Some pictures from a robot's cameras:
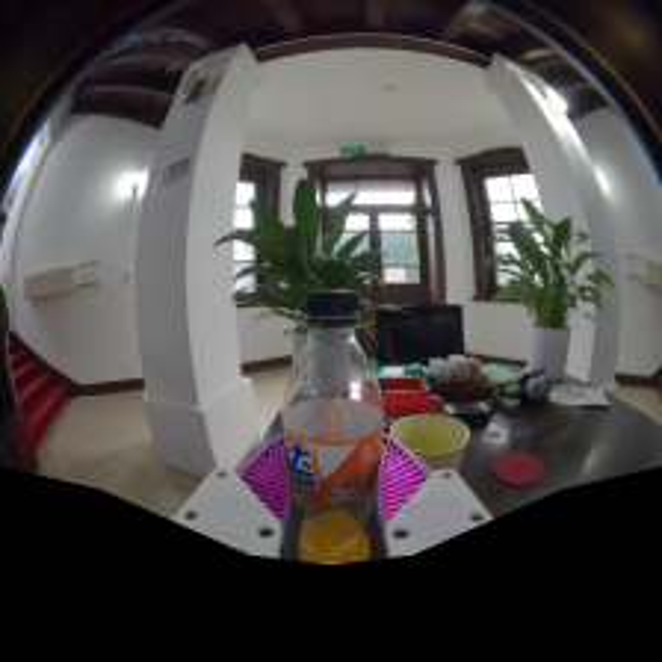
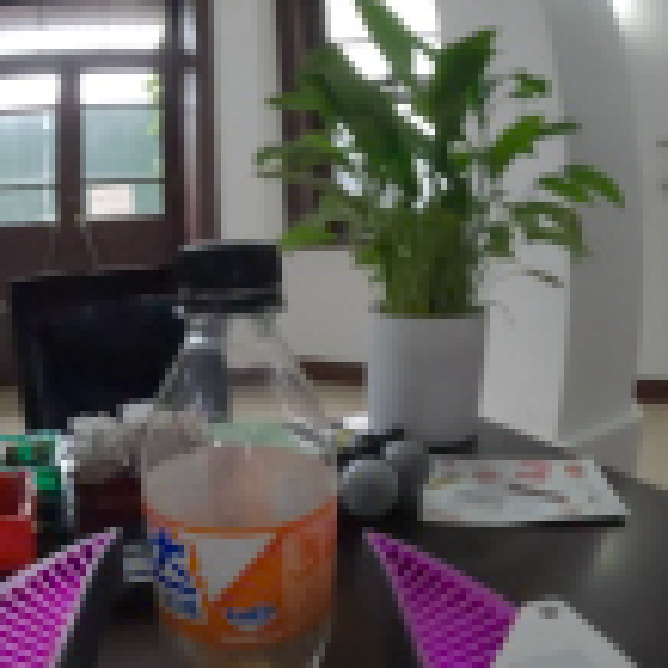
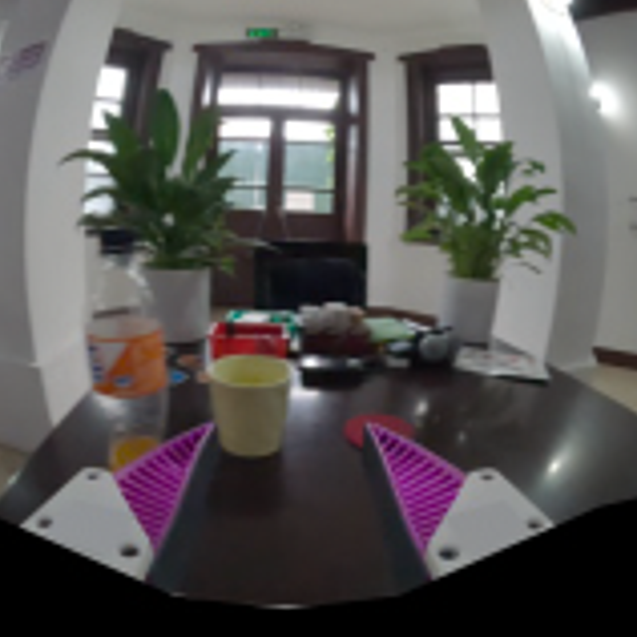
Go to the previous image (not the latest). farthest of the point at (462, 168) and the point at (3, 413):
The point at (3, 413)
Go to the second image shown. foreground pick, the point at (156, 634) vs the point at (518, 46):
The point at (156, 634)
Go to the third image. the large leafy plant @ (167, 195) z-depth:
0.581 meters
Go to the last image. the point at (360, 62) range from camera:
2.953 meters
